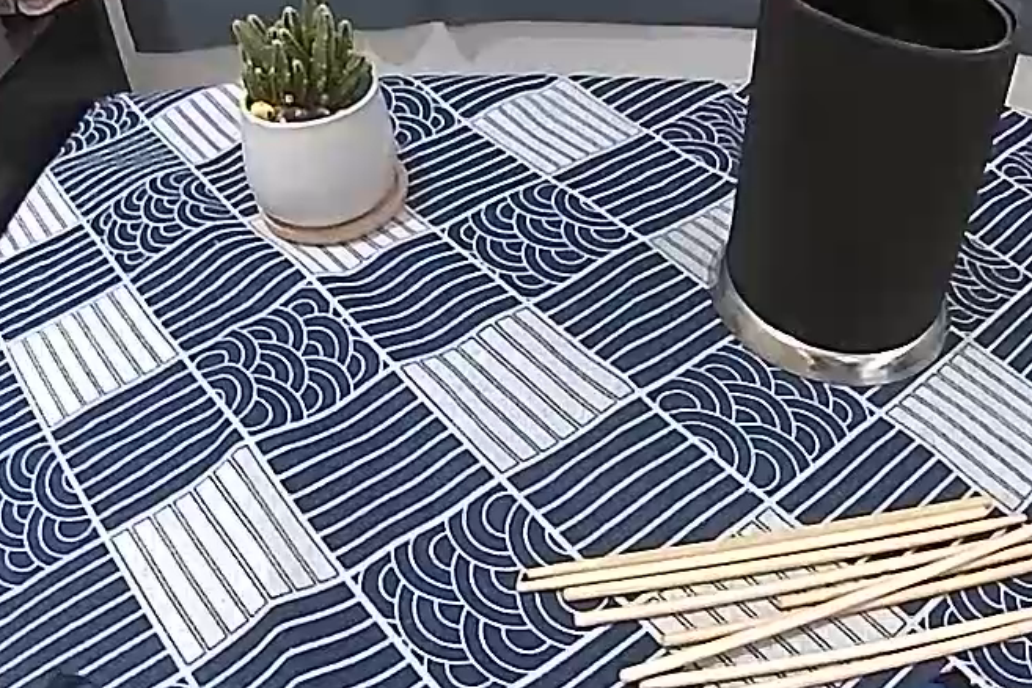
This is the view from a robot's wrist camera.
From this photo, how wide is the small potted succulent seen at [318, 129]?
About 2.7 in
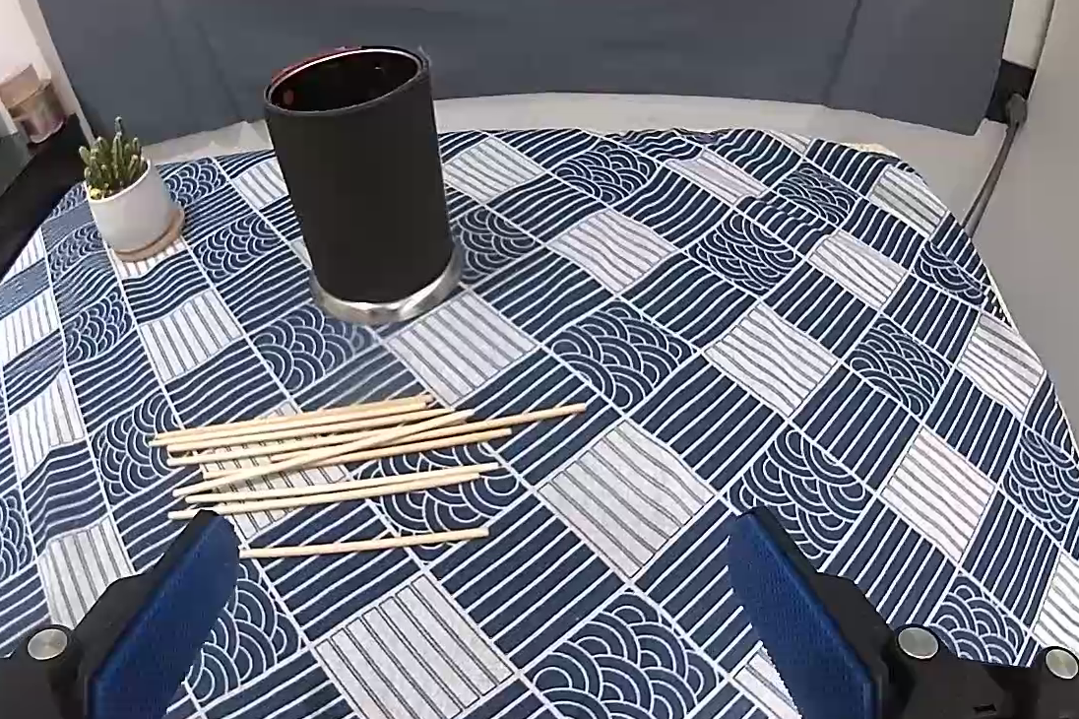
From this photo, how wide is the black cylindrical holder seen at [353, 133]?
About 3.8 in
